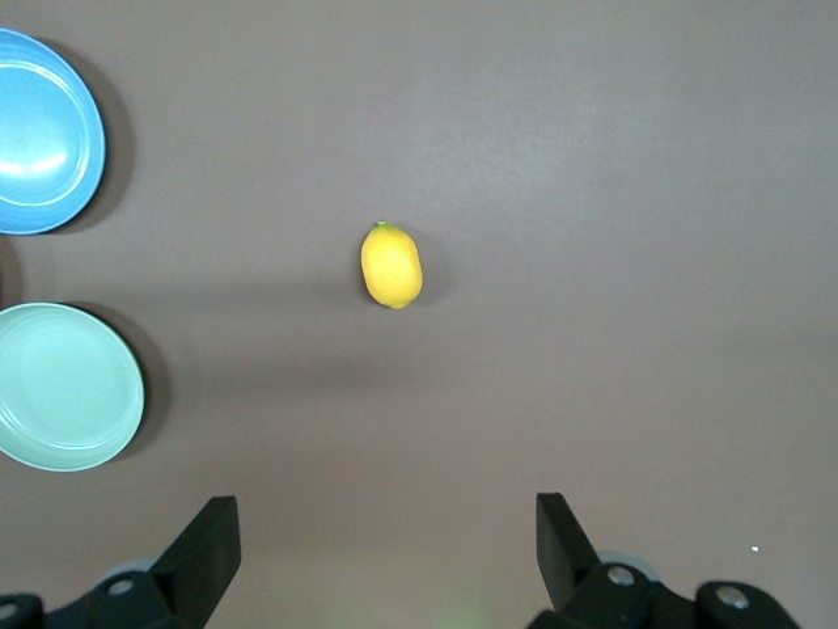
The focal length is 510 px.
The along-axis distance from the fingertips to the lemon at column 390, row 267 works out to 35.3 cm.
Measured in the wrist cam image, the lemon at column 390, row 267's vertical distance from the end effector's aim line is 6.8 cm up.
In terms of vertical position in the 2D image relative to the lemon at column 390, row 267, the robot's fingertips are further down.
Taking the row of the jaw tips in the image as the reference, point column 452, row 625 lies below it.
